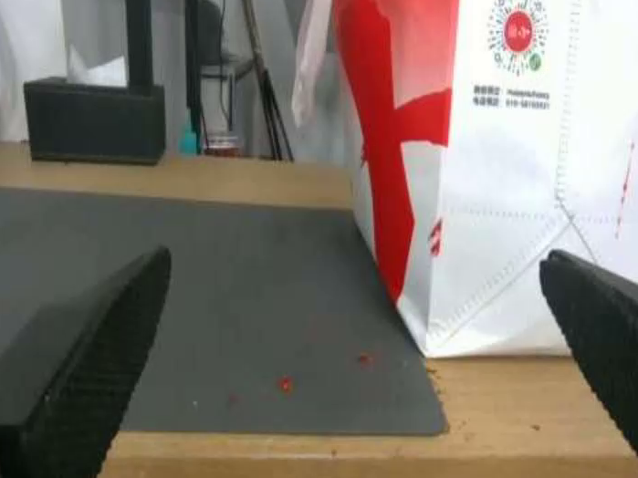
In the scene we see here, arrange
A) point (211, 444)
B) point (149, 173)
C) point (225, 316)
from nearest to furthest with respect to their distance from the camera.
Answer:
point (211, 444) < point (225, 316) < point (149, 173)

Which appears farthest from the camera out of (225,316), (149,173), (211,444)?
(149,173)

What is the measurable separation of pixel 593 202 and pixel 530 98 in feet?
0.26

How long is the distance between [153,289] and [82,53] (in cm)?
90.6

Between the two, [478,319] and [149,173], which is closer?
[478,319]

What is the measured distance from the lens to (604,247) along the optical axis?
34.0 cm

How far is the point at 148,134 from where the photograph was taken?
0.77 metres

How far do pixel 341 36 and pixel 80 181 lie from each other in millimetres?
483

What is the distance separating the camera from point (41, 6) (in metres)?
0.80

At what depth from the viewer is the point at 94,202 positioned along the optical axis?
0.60 metres

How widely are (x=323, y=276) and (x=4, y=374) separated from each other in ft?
1.30

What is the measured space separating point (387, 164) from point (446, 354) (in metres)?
0.12

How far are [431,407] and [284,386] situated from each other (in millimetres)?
102

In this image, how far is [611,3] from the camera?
31.5 centimetres

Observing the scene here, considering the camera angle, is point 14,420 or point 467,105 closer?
point 14,420

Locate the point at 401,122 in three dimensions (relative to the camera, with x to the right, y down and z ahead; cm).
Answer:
(6.3, -6.7, 34.6)

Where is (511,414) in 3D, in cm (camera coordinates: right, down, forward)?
(13.3, 9.1, 30.3)

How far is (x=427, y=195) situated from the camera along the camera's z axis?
13.32 inches

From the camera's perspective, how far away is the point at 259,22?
9.343ft

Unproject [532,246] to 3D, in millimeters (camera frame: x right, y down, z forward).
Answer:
(161, 5, 336)

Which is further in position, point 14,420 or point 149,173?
point 149,173

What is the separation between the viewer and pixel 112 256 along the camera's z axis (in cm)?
46.6

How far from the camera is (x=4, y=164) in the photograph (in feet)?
2.32
